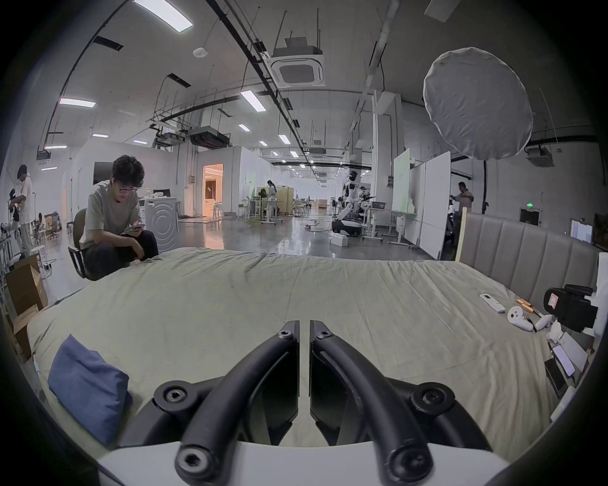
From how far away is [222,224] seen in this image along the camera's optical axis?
5.264 metres

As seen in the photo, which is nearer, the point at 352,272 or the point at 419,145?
the point at 352,272

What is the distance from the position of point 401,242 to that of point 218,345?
4.182 meters

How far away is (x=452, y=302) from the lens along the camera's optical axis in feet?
1.664

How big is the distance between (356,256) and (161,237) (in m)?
2.882

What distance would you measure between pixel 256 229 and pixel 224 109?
516.8 centimetres

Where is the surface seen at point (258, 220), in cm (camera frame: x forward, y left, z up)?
(597.6, 154.7, 79.9)

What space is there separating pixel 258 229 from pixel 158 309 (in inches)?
177.15

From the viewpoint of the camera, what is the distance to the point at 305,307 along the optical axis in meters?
0.518

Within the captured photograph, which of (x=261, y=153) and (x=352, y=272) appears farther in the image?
(x=261, y=153)

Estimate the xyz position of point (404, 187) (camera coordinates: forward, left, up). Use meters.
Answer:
(3.519, -2.232, 1.263)

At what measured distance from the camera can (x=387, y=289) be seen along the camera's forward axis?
637 mm

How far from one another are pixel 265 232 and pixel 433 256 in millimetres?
3729

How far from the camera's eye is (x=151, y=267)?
0.688m

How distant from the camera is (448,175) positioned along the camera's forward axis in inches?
79.43

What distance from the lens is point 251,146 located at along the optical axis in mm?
7225

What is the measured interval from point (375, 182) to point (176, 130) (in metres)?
7.682

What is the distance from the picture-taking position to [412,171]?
3490 millimetres

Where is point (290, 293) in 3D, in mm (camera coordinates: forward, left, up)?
(598, 48, -168)

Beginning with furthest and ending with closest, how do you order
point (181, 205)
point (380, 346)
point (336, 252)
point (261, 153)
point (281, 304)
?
point (261, 153) → point (181, 205) → point (336, 252) → point (281, 304) → point (380, 346)

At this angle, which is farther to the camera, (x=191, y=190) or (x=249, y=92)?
(x=191, y=190)

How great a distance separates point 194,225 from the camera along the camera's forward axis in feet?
16.614

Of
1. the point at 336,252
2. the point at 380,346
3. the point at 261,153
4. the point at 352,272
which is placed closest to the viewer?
the point at 380,346
